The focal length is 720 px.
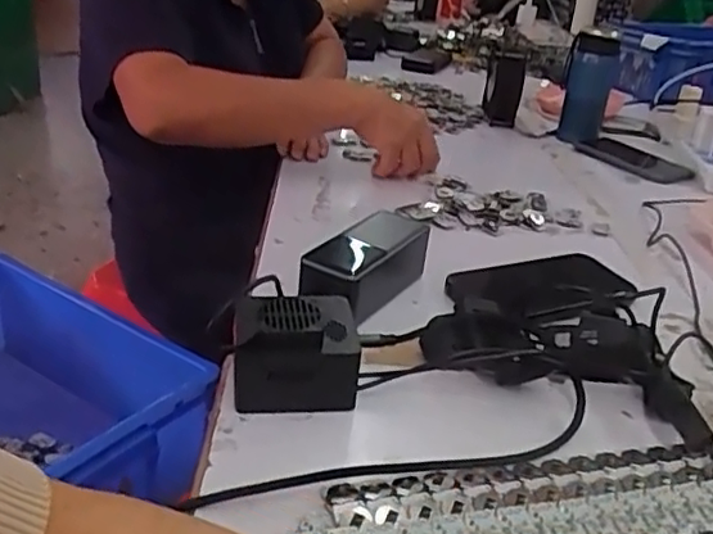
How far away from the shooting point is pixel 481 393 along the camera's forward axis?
50.0 cm

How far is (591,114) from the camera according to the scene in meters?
1.225

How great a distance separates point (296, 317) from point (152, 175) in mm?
667

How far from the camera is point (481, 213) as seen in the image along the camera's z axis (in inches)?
31.02

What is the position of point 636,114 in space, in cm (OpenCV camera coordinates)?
(49.5, -26.9, 127.5)

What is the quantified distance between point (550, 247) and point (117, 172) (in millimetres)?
658

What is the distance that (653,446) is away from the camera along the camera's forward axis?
0.450 meters

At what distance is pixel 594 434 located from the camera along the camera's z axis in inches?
18.08

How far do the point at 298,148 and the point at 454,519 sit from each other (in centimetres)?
61.7

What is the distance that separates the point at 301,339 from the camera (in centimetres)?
43.4

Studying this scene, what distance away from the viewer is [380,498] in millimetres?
380

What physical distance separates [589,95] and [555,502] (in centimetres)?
94.3

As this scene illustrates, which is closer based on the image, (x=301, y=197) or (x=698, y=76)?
(x=301, y=197)

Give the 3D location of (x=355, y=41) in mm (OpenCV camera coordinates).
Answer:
(-3, -518, 1660)

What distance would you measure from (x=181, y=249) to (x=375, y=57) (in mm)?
854

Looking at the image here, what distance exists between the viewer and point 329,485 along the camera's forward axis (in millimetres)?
388

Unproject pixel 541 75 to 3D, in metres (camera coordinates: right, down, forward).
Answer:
(0.449, -0.467, 1.754)

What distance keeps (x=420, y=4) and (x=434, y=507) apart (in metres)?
2.420

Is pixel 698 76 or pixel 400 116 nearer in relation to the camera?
pixel 400 116

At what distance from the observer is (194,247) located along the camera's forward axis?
41.74 inches

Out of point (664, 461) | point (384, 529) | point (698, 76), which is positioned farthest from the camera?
point (698, 76)

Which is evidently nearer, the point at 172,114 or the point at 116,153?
the point at 172,114

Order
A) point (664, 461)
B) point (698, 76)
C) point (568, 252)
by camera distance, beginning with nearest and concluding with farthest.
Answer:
1. point (664, 461)
2. point (568, 252)
3. point (698, 76)
